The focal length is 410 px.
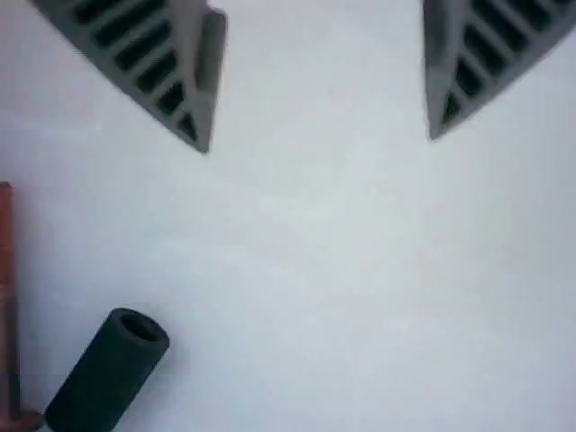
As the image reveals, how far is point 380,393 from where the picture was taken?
221 millimetres

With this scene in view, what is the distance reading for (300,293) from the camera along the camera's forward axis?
224 millimetres

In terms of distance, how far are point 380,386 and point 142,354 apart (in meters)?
0.12

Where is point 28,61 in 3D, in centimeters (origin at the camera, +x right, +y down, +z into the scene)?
(-13.7, -8.2, 22.5)

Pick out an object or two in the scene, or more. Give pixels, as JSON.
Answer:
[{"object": "bolt", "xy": [5, 288]}]

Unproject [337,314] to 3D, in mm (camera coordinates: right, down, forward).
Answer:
(32, 57, 224)

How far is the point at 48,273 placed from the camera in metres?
0.21

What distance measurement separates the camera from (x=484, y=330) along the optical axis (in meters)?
0.23

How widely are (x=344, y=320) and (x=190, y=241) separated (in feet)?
0.31

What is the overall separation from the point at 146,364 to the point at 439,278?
0.16m

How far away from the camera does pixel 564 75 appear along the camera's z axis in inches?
9.80

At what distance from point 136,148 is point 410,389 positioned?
198mm

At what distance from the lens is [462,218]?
0.773 feet

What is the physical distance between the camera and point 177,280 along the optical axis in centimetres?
21.9

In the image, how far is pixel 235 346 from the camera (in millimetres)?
218
